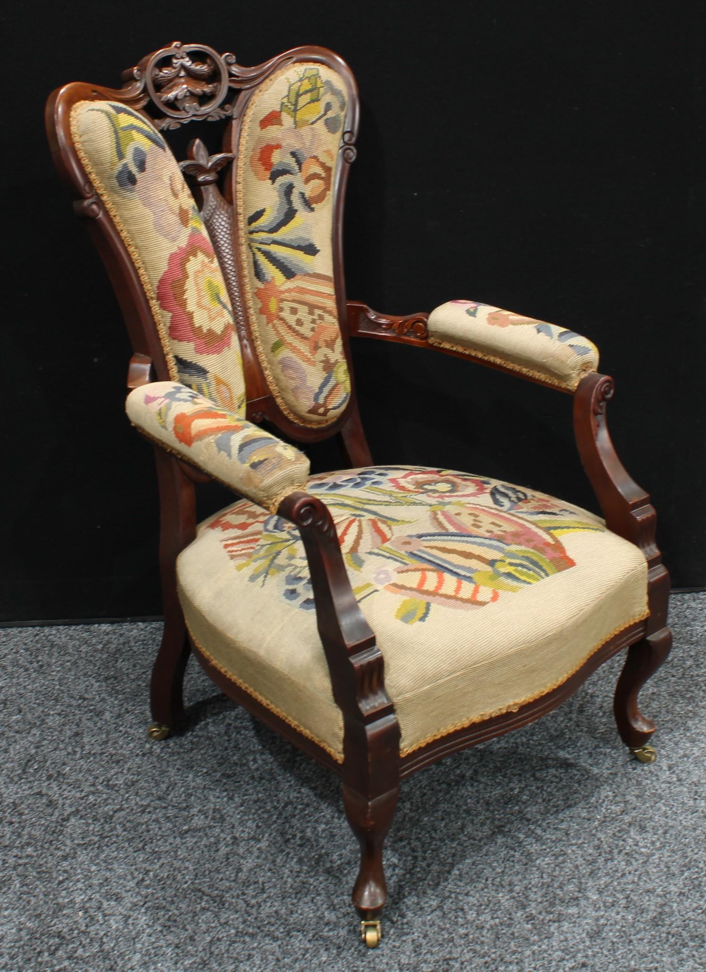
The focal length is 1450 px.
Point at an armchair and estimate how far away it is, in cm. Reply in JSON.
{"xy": [346, 546], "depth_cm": 195.6}
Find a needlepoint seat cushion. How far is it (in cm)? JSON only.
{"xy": [418, 594], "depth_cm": 184.7}
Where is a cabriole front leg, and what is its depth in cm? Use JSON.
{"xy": [355, 703], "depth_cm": 177.1}
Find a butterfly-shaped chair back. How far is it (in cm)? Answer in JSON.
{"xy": [231, 224], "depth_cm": 219.8}
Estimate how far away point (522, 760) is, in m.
2.25
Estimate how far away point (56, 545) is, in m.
2.69
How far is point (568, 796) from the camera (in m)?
2.17
